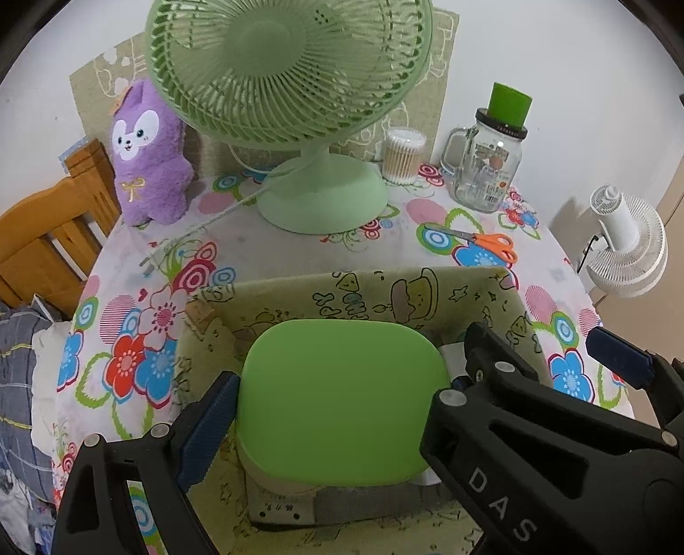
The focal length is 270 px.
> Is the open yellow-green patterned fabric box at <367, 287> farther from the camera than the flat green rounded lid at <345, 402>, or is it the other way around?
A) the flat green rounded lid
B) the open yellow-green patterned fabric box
B) the open yellow-green patterned fabric box
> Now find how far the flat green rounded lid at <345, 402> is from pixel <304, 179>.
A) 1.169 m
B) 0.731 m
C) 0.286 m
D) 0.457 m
C) 0.286 m
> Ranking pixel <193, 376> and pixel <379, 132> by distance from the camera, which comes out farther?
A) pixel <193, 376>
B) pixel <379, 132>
B) pixel <379, 132>
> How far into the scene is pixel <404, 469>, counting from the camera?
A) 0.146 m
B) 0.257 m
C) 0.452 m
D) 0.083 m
D) 0.083 m
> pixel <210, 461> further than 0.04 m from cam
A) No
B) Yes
B) Yes
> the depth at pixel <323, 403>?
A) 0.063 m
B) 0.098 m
B) 0.098 m
